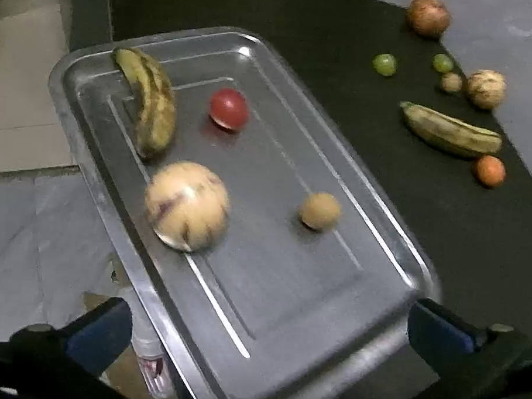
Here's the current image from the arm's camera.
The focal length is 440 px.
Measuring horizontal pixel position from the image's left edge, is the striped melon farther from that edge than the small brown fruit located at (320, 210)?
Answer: No.
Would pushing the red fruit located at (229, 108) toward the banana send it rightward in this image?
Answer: No.
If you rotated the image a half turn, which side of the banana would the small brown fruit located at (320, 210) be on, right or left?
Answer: Left.
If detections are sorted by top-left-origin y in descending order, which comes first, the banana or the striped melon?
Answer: The striped melon.
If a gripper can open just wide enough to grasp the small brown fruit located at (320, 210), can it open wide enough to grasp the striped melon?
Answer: No.
